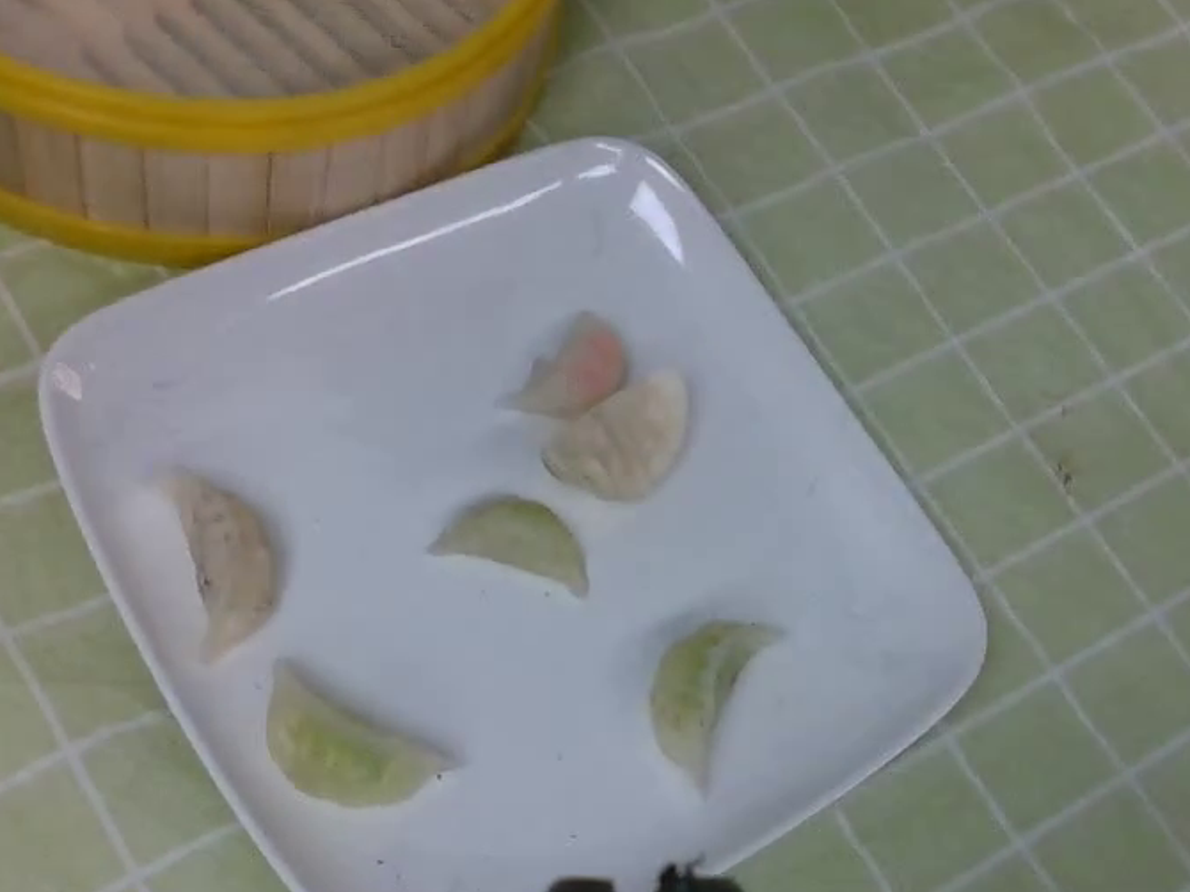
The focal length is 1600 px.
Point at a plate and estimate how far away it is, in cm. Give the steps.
Location: (302, 374)
Edge pixels: (176, 714), (823, 373)
Size in pixels = sqrt((823 - 176)^2 + (714 - 373)^2) = 731 px
Real size ≈ 23.5 cm
Depth = focal length * real size / size in pixels = 1600 * 23.5 / 731 = 51.4 cm
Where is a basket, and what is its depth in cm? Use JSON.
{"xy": [160, 102], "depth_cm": 45.1}
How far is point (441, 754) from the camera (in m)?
0.463
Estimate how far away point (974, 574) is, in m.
0.539
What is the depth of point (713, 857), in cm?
46.4
